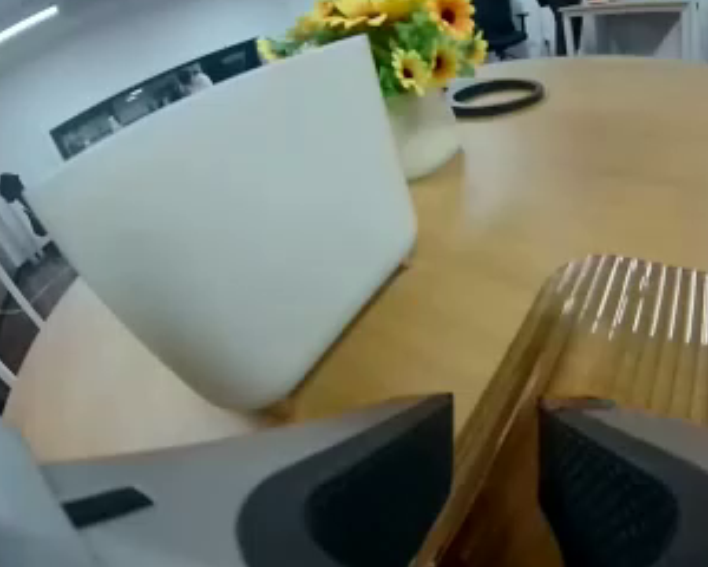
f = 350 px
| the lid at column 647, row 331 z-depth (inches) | 4.2 |
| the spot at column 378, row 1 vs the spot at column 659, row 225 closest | spot at column 659, row 225 |
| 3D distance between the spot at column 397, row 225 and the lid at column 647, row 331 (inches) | 4.9 |
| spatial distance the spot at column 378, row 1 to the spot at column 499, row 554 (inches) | 12.6 |
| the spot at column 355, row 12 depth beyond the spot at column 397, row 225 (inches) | 2.0 |
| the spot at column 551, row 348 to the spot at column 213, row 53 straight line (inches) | 237.2 |
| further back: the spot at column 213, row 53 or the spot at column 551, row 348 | spot at column 213, row 53 |
